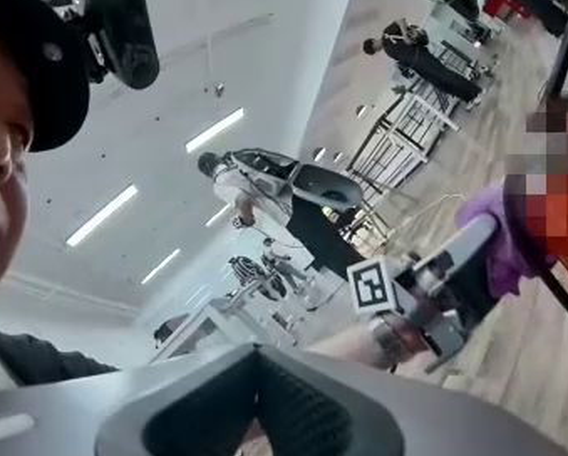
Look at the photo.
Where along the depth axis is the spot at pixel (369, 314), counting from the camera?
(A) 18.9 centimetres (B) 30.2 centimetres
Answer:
(B)
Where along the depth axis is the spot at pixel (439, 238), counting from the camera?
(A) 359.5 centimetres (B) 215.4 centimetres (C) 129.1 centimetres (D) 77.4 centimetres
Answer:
(C)
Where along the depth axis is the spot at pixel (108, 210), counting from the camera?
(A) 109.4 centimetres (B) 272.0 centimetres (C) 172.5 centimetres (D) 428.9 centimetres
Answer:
(B)
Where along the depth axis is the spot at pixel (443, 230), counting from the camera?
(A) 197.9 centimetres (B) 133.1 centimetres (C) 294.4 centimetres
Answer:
(B)
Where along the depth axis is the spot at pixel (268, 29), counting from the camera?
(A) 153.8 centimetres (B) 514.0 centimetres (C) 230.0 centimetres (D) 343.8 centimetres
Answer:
(D)
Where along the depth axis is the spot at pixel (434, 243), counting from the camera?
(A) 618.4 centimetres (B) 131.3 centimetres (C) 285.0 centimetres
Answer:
(B)
